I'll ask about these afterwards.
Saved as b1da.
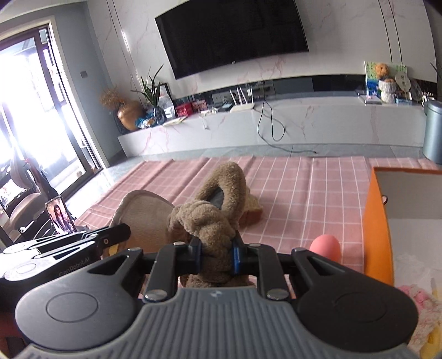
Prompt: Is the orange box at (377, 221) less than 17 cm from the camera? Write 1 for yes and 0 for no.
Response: 0

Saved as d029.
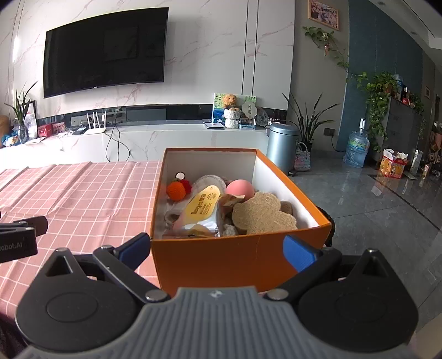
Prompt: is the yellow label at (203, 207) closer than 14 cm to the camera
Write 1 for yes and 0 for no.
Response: 0

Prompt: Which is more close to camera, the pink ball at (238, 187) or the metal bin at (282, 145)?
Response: pink ball

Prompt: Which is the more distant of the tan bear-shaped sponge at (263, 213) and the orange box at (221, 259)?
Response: tan bear-shaped sponge

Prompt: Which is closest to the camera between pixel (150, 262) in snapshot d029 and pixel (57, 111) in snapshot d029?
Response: pixel (150, 262) in snapshot d029

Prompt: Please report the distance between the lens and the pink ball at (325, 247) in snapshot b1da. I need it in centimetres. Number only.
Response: 26

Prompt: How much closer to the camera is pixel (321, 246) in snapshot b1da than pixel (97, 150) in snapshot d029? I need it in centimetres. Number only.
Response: 123

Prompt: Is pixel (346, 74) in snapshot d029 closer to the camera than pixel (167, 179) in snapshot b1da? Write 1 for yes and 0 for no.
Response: 0

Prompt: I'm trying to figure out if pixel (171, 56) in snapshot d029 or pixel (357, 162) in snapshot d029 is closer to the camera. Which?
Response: pixel (171, 56) in snapshot d029

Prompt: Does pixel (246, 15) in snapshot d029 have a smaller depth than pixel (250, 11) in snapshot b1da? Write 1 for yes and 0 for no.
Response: 0

